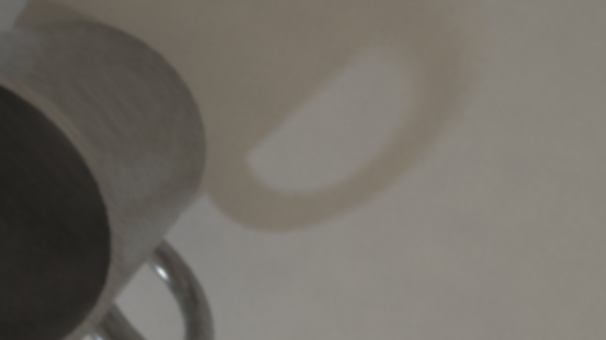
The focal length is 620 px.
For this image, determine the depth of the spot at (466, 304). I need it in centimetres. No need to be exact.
23cm.

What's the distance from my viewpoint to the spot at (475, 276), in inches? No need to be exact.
9in.

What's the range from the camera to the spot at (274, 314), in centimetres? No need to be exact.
24cm.

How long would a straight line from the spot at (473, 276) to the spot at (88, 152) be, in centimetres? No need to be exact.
15cm.

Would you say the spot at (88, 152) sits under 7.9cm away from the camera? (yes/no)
No.

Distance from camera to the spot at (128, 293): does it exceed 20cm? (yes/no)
Yes.

